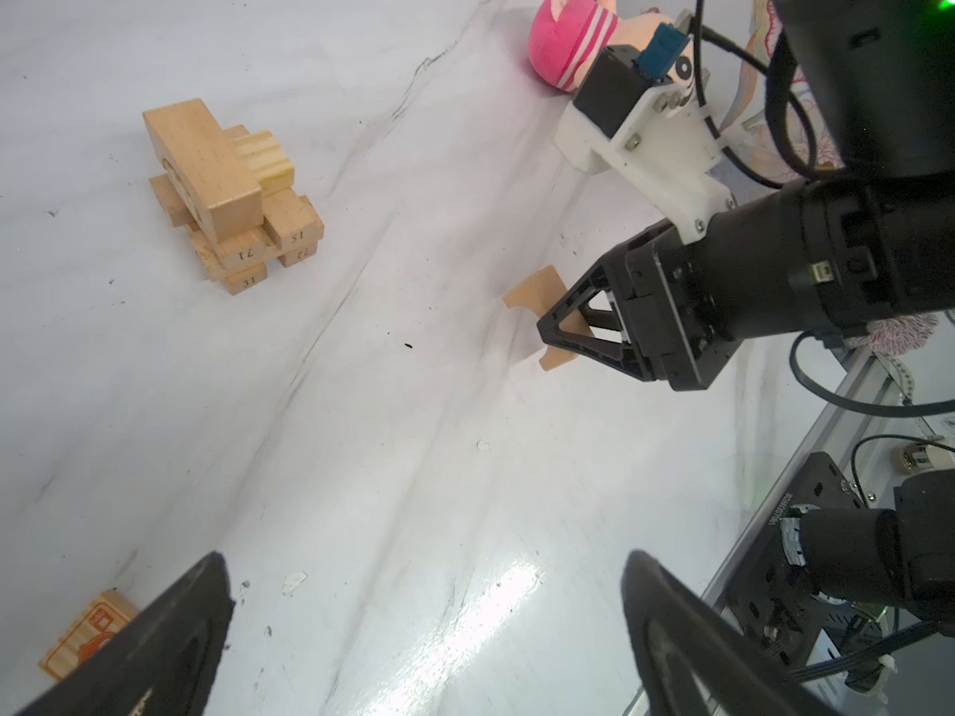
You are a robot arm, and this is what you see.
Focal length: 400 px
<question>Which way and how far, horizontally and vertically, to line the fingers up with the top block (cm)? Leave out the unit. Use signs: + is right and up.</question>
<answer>(-10.2, 6.6)</answer>
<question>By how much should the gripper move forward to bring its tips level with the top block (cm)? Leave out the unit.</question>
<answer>15.0</answer>
